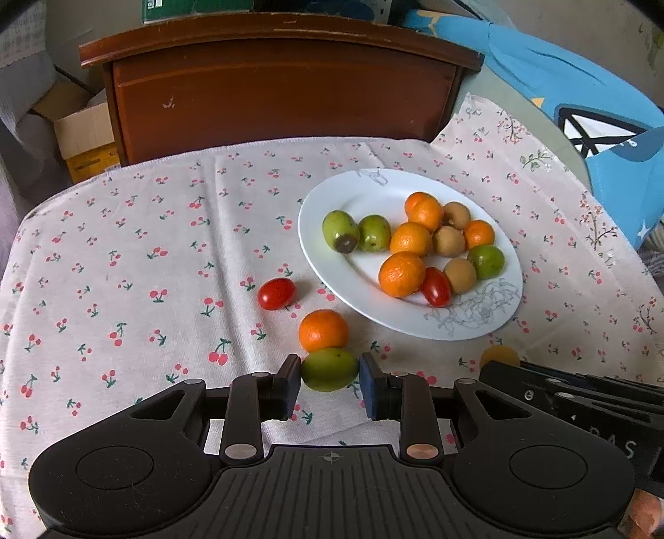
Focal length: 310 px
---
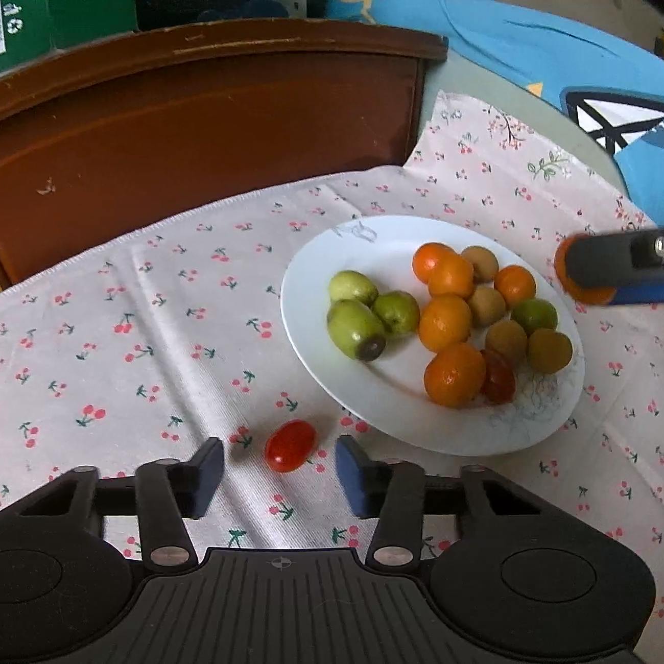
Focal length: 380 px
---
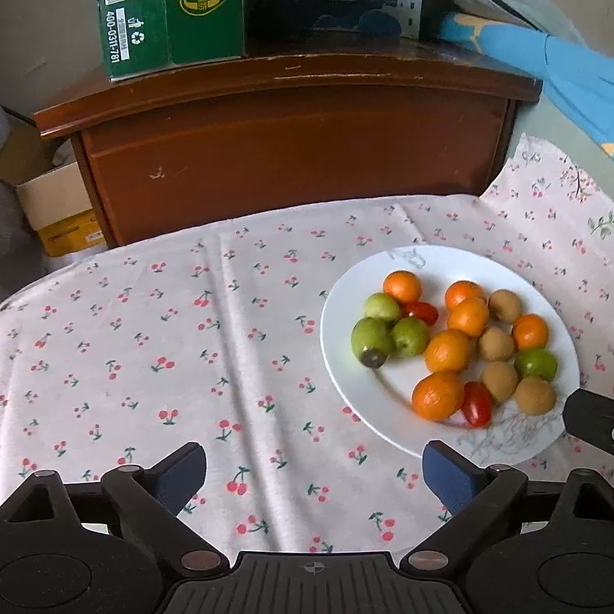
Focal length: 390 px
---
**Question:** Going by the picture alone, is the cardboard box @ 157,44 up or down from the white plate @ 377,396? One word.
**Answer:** up

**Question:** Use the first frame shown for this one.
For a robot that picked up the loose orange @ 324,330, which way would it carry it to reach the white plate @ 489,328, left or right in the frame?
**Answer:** right

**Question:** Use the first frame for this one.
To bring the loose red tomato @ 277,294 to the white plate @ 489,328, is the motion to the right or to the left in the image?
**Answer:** right

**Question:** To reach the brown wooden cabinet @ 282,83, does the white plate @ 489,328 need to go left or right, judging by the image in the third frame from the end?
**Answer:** left

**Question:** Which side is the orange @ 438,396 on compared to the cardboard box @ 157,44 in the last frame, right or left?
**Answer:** right

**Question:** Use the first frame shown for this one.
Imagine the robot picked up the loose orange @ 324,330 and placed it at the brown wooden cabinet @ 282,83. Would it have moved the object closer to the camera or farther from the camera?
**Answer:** farther

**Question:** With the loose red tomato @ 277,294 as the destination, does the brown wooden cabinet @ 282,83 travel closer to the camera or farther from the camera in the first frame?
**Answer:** closer

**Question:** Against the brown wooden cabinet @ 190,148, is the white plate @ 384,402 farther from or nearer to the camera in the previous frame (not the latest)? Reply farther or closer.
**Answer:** closer

